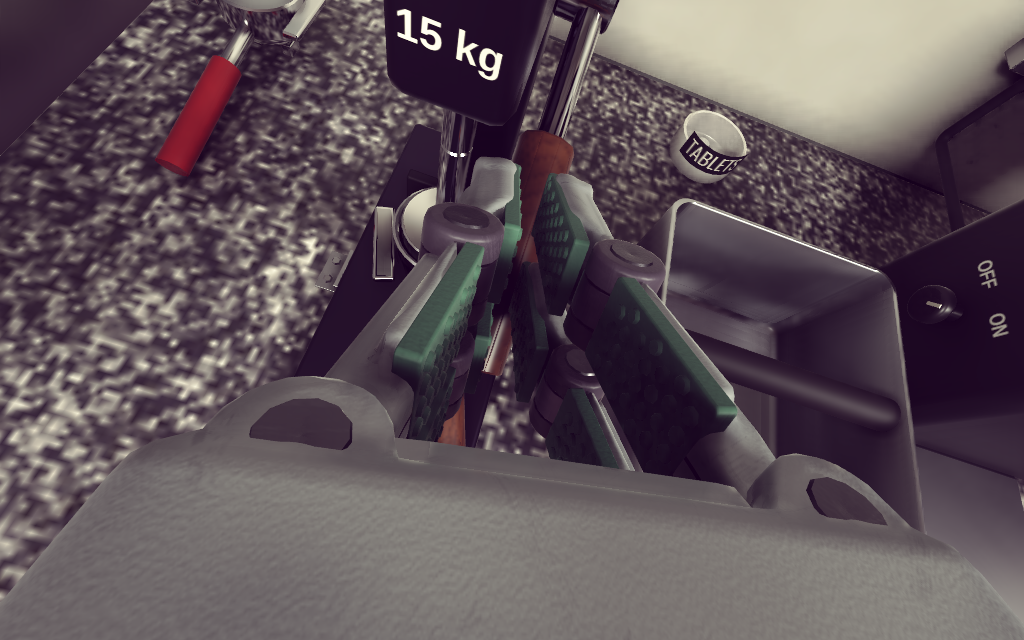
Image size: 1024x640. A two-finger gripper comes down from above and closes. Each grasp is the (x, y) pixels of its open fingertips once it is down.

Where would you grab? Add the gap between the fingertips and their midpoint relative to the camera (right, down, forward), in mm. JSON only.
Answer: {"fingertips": [[668, 124], [736, 178]], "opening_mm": 90, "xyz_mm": [198, -175, 454]}

